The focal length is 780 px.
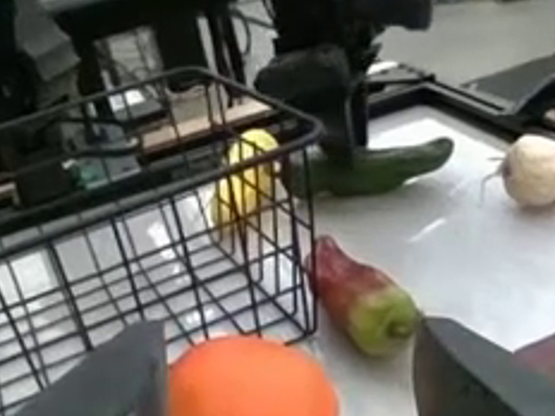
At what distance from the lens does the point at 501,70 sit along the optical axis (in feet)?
11.251

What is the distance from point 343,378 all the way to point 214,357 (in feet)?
0.361

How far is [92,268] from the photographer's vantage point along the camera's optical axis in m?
0.576

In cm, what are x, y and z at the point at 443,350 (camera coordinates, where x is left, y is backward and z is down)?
(-2.0, -9.6, 1.7)

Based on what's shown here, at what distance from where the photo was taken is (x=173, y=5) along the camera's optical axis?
1.049 metres

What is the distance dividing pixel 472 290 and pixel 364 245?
0.312 ft

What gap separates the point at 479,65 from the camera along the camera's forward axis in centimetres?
355.9

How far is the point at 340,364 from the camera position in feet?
1.366

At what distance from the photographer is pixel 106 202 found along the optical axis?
66.4 cm

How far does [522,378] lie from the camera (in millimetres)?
86

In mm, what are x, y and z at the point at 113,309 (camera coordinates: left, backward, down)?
(113, -524, 69)

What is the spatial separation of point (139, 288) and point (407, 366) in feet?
0.706

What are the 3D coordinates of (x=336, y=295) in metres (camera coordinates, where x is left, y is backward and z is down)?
(-0.030, -0.421, 0.047)

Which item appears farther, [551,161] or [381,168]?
[381,168]

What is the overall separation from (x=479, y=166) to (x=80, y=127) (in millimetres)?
359

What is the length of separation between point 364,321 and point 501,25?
4.027 m

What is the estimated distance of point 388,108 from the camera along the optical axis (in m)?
0.756

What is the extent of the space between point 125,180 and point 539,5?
4.092m

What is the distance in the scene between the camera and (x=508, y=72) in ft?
11.076
